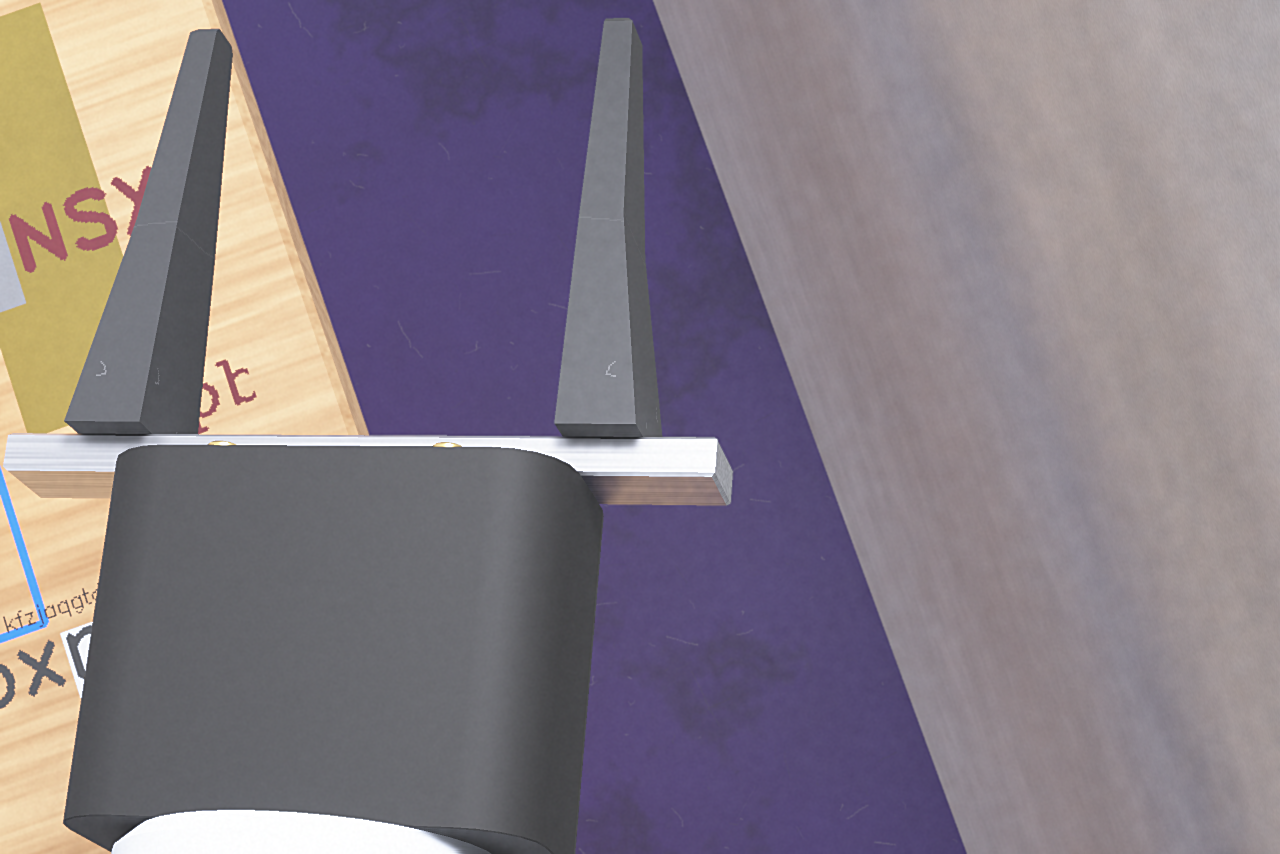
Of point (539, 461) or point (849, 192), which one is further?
point (849, 192)

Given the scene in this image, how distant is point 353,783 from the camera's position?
376 mm

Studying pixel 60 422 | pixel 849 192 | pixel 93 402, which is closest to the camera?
pixel 93 402

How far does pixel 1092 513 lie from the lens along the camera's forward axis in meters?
0.60

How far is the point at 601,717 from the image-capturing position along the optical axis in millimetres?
1354

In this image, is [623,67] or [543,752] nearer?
[543,752]

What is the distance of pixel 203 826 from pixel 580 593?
65mm

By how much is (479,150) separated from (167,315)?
99.1cm

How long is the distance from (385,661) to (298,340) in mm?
252

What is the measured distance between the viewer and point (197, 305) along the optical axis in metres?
0.43

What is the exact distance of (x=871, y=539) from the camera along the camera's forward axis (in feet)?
4.06

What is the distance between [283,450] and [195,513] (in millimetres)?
15

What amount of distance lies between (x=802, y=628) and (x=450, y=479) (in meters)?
0.98

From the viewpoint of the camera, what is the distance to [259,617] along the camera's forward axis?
0.39 m

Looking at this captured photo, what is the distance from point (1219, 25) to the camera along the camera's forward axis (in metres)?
0.36

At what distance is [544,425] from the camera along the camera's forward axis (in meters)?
1.38

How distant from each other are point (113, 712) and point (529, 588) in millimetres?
61

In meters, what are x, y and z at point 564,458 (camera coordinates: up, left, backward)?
(-0.005, 0.011, -0.399)

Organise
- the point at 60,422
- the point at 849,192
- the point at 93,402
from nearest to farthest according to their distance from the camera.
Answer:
the point at 93,402 → the point at 60,422 → the point at 849,192

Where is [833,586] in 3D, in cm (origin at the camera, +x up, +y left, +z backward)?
(-7.9, -9.5, -135.9)

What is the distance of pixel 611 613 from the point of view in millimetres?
1362

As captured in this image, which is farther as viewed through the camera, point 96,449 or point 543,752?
point 96,449

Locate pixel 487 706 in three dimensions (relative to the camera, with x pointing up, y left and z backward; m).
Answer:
(-0.038, 0.021, -0.376)
